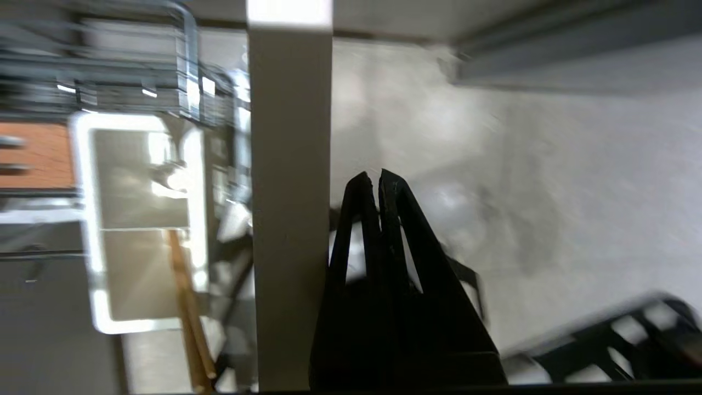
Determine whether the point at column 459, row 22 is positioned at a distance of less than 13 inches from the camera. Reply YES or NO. NO
